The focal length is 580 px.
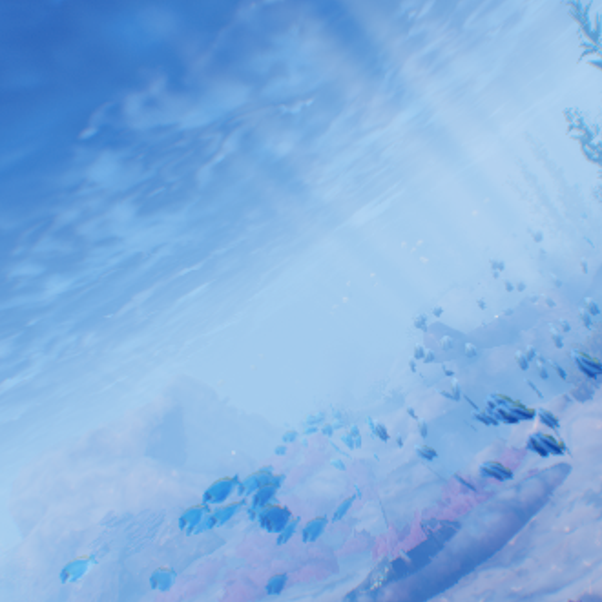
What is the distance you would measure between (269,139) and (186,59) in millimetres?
7513

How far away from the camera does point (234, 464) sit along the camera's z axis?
30151mm

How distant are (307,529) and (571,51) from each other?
142 ft

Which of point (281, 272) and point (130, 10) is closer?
point (130, 10)

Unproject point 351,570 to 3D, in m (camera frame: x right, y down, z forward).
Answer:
(1.39, 7.06, 14.97)

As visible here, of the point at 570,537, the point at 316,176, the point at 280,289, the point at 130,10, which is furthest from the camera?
the point at 280,289

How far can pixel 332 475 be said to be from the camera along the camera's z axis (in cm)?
2571

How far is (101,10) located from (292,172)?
51.6 ft

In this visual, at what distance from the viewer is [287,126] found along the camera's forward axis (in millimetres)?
21312

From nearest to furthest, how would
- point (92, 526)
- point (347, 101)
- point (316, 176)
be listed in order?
1. point (347, 101)
2. point (92, 526)
3. point (316, 176)

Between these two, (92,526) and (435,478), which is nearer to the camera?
(435,478)

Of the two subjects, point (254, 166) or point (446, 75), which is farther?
point (446, 75)

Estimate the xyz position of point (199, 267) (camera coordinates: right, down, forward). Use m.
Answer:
(-4.99, -1.67, 31.19)

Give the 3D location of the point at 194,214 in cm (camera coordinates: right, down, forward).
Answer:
(-395, -331, 2353)

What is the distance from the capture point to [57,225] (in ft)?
57.4

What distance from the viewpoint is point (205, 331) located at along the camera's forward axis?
51223mm

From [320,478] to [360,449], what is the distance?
3.41 meters

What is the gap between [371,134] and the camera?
28756 mm

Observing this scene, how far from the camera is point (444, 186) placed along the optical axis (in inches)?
2663

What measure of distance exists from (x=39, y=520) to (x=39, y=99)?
83.1 feet

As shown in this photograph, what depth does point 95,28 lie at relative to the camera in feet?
37.5

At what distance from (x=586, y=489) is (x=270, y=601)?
8.48 m

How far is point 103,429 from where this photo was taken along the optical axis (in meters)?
31.6
